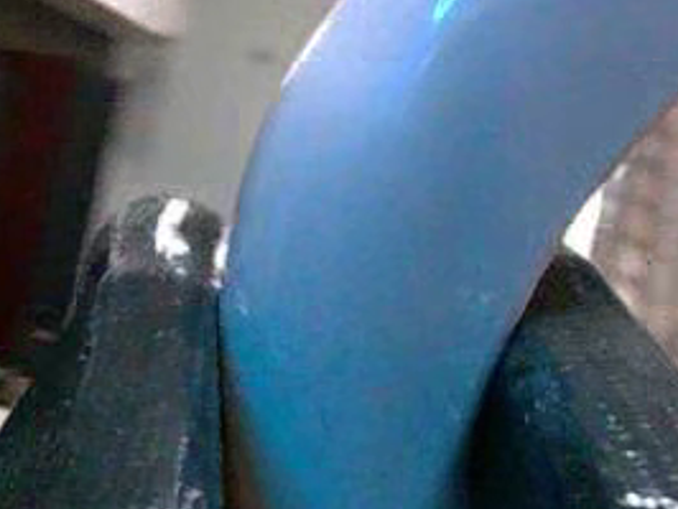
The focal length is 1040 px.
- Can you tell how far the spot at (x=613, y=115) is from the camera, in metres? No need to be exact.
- 0.07 m
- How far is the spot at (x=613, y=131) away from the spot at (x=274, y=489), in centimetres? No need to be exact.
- 3 cm
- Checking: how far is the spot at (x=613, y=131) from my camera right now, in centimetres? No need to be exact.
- 7 cm
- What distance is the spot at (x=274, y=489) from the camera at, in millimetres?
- 73 mm
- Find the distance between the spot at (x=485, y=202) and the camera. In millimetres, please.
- 67 mm
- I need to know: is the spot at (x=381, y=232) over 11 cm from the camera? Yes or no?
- no
